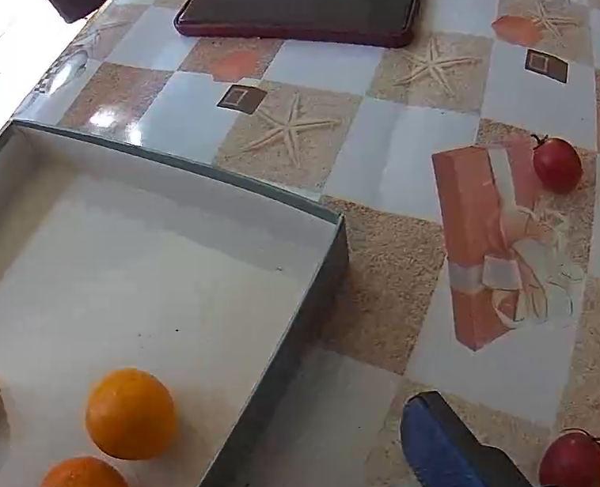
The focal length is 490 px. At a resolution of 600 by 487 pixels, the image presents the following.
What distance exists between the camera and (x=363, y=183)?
222 mm

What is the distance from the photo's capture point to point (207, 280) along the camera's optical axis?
20.9 cm

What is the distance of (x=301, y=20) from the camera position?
278 millimetres

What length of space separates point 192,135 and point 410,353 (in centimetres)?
16.2

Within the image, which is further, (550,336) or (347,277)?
(347,277)

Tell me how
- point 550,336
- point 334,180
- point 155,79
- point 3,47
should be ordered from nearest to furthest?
point 550,336 < point 334,180 < point 155,79 < point 3,47

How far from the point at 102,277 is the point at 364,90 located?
0.542 feet

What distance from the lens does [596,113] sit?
8.53 inches

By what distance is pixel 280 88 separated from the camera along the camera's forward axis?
26.2 centimetres

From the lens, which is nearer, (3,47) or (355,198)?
(355,198)

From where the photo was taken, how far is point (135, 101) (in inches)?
11.16

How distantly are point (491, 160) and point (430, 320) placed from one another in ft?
0.271

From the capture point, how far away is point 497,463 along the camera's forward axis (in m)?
0.081

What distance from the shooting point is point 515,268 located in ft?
0.618

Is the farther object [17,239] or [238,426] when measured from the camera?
[17,239]

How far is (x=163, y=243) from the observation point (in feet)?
0.731

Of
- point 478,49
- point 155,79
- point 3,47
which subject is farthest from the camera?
point 3,47

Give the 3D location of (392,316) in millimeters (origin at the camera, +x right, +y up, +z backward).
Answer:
(37, -28, -189)

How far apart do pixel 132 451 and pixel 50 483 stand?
1.33 inches

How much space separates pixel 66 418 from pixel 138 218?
104mm

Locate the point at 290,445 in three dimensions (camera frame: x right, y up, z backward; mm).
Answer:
(-1, -75, -171)

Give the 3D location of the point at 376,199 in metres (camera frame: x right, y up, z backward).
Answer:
(0.034, 0.019, -0.217)

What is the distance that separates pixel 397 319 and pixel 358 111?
0.364ft
